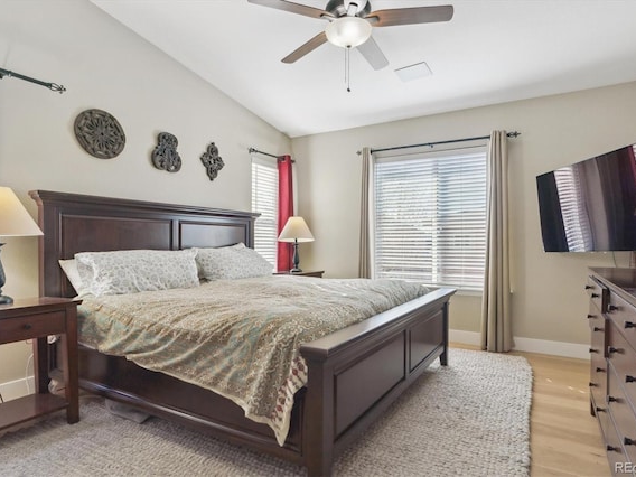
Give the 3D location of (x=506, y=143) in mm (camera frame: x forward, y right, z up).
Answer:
(3956, 2003, 1003)

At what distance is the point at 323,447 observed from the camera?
1.65 metres

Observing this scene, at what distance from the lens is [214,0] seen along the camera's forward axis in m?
3.01

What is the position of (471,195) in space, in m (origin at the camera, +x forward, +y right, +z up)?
(4.26, 1.75, 0.49)

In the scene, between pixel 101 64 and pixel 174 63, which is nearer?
pixel 101 64

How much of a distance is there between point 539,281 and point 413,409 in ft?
7.28

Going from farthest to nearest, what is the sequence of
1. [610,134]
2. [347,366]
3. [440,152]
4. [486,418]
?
[440,152] → [610,134] → [486,418] → [347,366]

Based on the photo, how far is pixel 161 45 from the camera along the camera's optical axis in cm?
372

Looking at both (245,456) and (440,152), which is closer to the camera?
(245,456)

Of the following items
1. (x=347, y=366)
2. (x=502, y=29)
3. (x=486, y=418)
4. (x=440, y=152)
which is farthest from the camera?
(x=440, y=152)

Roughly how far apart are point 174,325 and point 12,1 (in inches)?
105

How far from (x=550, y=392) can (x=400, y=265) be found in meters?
2.19

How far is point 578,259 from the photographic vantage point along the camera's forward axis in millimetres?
3667

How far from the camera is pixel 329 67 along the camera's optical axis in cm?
377

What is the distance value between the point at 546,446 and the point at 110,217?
11.5 ft

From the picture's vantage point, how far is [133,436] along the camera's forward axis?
88.7 inches

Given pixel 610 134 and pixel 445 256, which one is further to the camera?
pixel 445 256

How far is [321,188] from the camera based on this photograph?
5.27 meters

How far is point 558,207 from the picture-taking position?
137 inches

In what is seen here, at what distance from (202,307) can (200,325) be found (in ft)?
0.74

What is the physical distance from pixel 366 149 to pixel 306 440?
3.78 m

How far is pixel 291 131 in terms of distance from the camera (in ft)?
17.6

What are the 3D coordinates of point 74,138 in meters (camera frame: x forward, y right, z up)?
(3.13, -1.97, 0.81)
